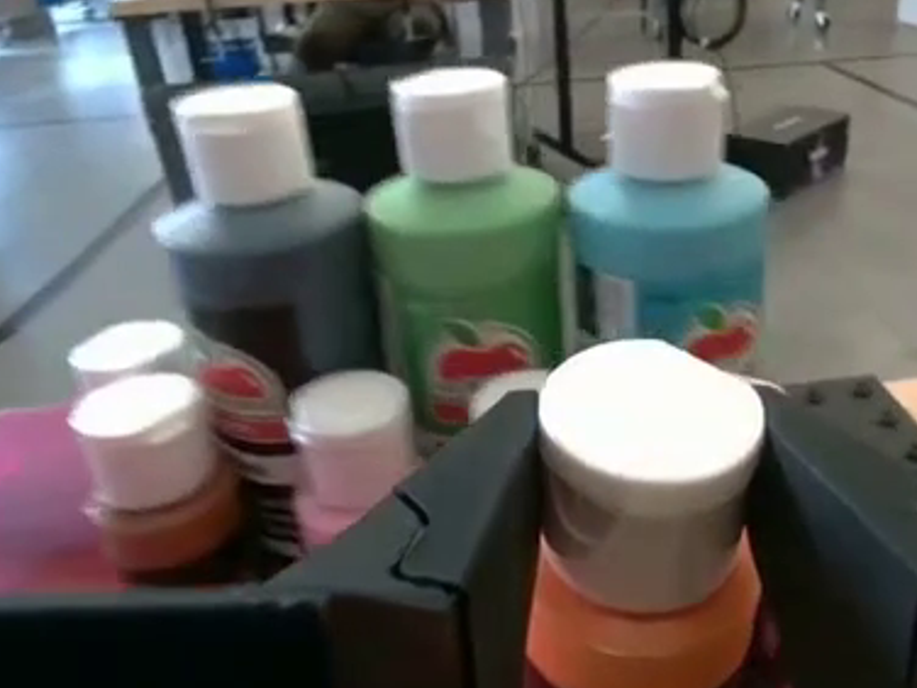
The white cap at (240,125) or the small orange bottle at (652,420): which one is farther away from the camera?
the white cap
Can the hand, opened 2 inches, get around the white cap at (240,125)? True or false?
true
